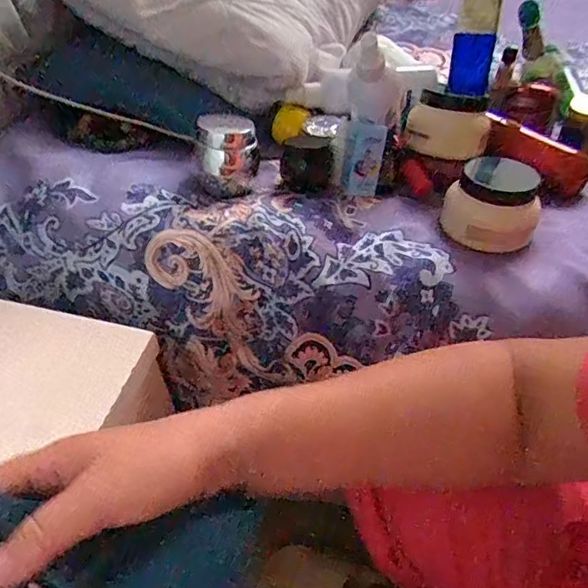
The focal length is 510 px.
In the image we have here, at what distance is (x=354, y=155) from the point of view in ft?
1.678

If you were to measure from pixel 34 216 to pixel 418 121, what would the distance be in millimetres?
409

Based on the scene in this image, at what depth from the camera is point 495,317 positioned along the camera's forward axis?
0.434 meters

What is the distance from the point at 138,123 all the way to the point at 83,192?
0.348 feet

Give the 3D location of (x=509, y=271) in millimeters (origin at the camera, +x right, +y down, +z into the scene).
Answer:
(193, -20, 452)

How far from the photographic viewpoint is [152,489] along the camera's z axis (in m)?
0.244

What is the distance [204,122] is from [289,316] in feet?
0.745

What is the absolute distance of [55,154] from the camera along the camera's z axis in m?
0.532

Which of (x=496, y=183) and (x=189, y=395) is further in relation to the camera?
(x=189, y=395)

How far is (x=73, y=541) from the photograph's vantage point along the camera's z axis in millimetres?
226

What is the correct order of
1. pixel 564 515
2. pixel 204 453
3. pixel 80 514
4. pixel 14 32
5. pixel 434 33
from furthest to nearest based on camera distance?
pixel 434 33
pixel 14 32
pixel 564 515
pixel 204 453
pixel 80 514

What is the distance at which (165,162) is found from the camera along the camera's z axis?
0.529 metres

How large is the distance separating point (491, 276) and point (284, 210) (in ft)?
0.655

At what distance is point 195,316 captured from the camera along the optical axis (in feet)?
1.529

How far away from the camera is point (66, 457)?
0.838 ft

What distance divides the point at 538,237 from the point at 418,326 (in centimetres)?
14.9

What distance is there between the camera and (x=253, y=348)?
0.477 m

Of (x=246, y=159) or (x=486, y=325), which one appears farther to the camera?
(x=246, y=159)

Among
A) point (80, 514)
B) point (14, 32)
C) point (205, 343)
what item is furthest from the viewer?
point (14, 32)

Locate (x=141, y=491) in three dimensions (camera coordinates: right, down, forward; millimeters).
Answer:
(-73, 95, 242)

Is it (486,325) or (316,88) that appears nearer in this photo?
(486,325)

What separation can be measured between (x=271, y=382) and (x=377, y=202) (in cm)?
21.5

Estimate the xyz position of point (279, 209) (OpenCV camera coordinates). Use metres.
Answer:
(-0.014, -0.082, 0.489)
